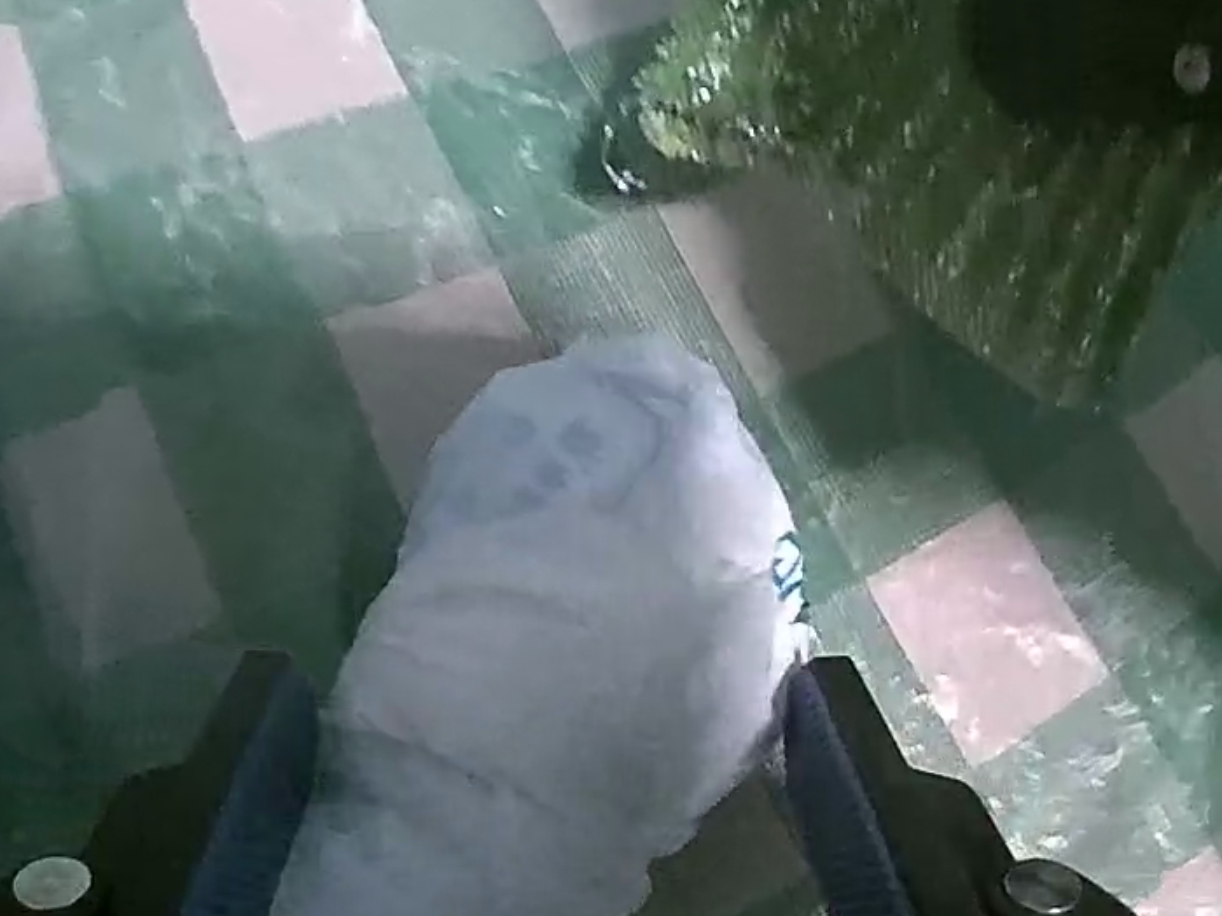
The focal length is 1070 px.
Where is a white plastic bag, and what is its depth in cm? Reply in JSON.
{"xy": [583, 637], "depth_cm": 10.7}
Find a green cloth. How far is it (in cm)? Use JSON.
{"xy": [97, 84], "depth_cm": 15.8}
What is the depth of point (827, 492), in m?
0.166
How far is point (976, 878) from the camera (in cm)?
7.6
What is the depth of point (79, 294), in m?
0.146
